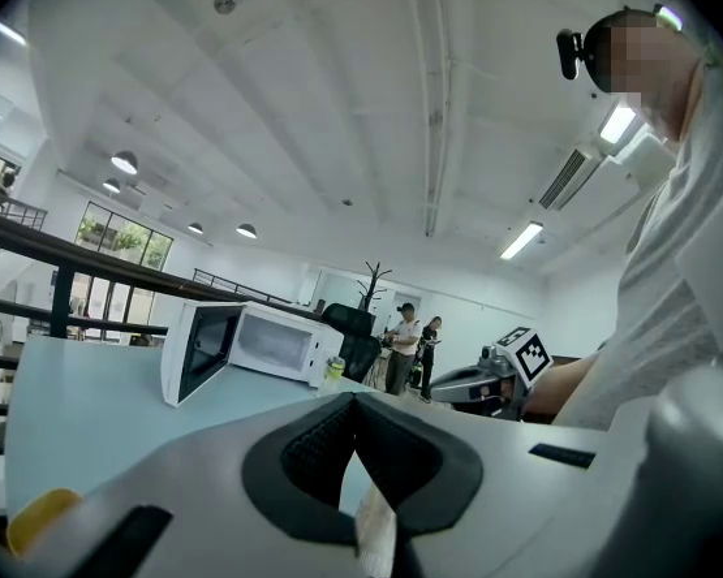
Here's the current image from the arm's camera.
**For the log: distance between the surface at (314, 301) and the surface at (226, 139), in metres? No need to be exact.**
4.30 m

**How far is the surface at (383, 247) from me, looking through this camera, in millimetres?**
4916 mm

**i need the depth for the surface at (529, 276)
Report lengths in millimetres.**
4015 mm

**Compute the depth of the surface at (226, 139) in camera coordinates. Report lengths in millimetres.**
3032 mm

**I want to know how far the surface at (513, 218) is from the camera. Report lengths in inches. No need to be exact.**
119 in

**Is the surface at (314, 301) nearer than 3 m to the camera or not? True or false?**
False

